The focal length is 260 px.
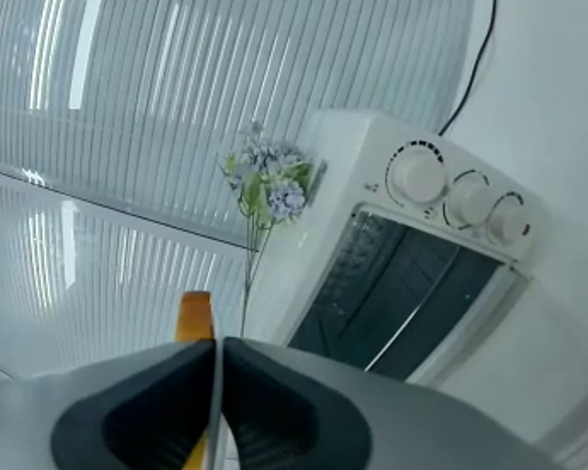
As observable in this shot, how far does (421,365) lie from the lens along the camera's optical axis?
359 mm

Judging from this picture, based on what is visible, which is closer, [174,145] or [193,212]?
[174,145]

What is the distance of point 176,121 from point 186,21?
0.193 metres

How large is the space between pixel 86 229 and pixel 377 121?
0.618 meters

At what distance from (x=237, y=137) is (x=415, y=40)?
1.312 feet

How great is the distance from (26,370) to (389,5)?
69.15 inches

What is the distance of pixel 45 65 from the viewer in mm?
305

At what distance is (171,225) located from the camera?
1.633 feet

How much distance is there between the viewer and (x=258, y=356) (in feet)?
0.288

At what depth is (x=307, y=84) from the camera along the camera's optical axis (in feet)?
1.419

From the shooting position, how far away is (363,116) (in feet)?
0.651

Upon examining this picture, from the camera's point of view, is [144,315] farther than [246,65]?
Yes

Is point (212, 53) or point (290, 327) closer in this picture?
point (290, 327)

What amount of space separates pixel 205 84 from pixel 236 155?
20.7cm

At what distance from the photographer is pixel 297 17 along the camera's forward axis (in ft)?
1.247

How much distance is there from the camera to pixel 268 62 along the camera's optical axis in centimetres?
40.8

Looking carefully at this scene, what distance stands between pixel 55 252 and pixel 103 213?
0.734 ft

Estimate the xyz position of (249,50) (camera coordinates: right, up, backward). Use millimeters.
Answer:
(-62, 329, -390)

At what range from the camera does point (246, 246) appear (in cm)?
54.0

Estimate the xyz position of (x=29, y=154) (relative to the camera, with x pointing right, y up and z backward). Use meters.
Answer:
(-0.599, 0.184, -0.373)

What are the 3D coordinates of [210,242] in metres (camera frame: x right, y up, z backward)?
(-0.173, -0.018, -0.521)
